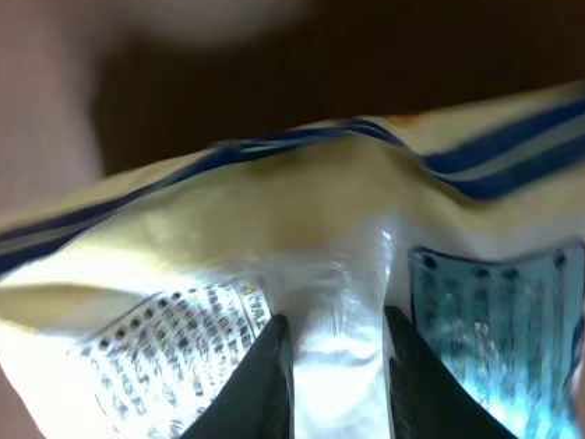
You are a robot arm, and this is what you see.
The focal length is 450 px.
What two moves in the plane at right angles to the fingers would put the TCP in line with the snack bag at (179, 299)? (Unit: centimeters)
left 3.2 centimetres, then up 0.7 centimetres
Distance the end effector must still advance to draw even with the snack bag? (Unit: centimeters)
0.8 centimetres
